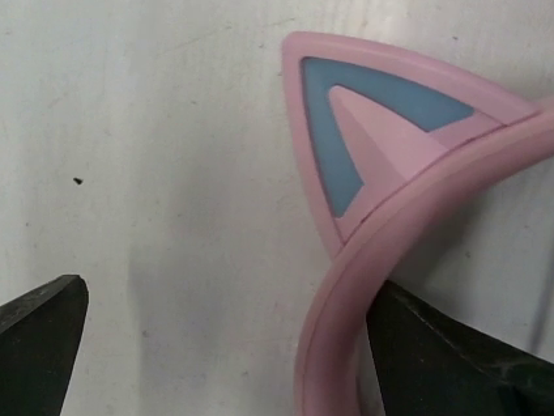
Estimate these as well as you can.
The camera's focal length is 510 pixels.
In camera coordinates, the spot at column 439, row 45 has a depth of 133 mm.
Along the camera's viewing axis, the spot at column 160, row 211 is 165 mm out.
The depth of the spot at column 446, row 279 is 147 mm.
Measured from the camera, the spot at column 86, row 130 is 164 mm away.
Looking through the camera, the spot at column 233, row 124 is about 152 mm away.
